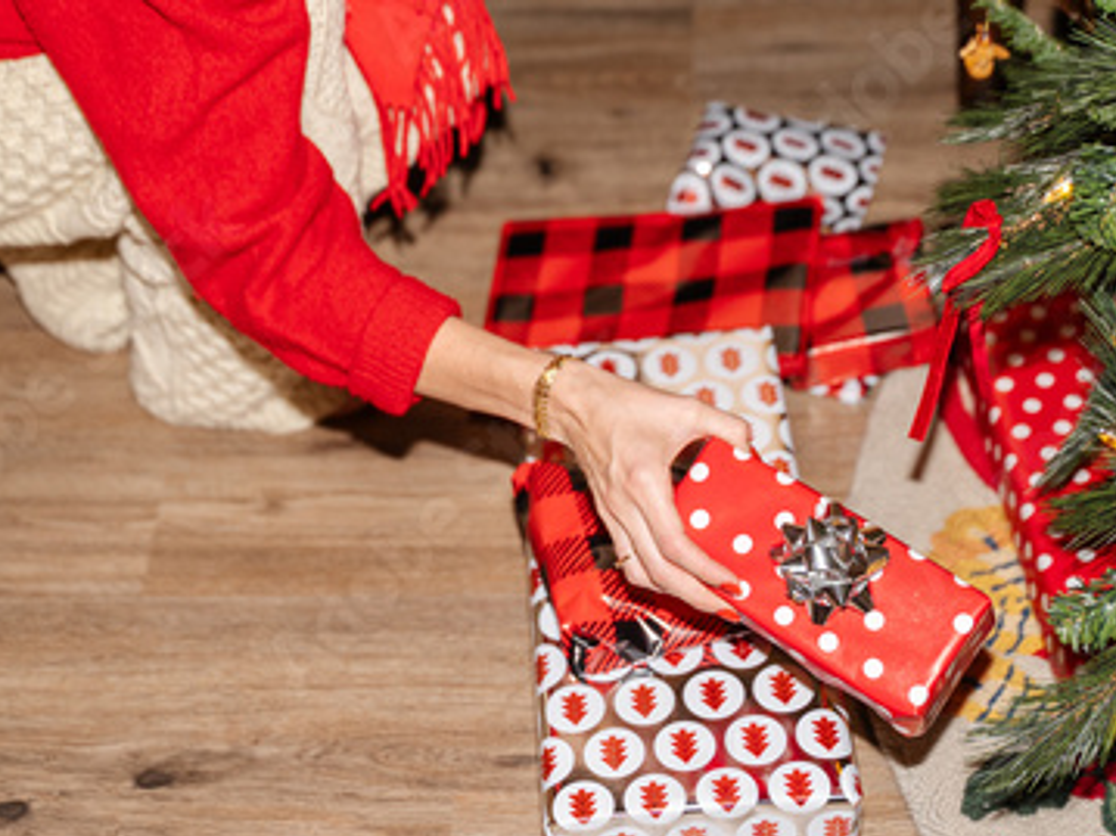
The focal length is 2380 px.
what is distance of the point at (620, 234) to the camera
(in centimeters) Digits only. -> 200.6
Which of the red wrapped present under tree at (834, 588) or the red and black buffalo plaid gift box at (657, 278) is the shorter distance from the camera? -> red wrapped present under tree
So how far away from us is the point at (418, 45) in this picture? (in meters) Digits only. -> 1.821
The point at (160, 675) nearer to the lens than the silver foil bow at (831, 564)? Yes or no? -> No.
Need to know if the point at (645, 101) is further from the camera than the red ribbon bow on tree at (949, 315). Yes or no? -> Yes.
